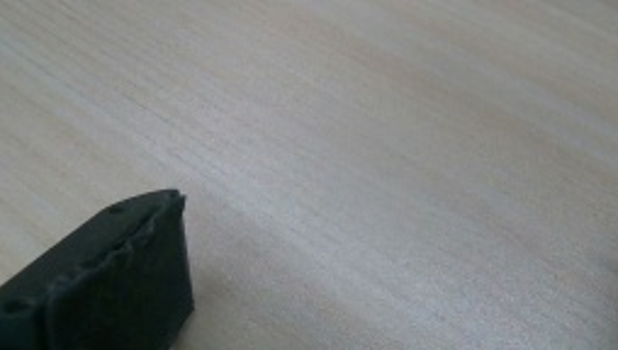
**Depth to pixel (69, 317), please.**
0.061 m

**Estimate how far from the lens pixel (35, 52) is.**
0.138 m

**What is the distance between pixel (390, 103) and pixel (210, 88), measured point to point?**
0.042 m

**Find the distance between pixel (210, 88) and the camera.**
0.127 m

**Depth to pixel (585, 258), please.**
0.099 m

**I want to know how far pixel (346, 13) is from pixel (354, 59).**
0.015 m

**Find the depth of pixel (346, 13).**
0.133 m

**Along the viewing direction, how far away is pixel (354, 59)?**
0.126 m

